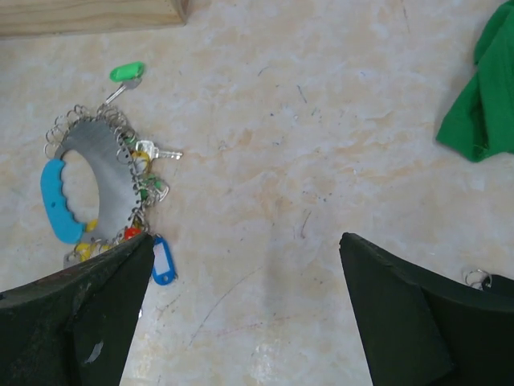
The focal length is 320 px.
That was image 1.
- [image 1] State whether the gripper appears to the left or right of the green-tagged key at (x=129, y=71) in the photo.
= right
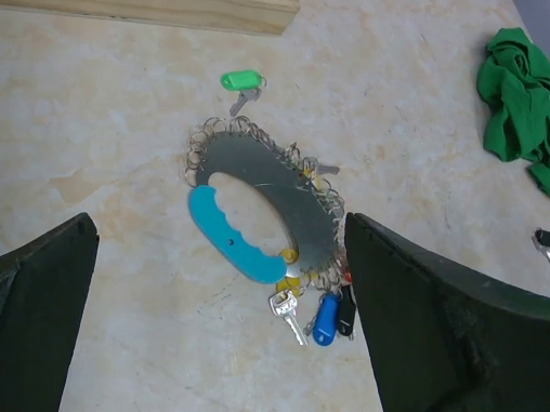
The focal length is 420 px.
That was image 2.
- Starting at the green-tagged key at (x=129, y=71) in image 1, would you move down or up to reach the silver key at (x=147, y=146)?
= down
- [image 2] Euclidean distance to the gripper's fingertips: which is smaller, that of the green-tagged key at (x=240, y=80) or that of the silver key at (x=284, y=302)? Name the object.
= silver key
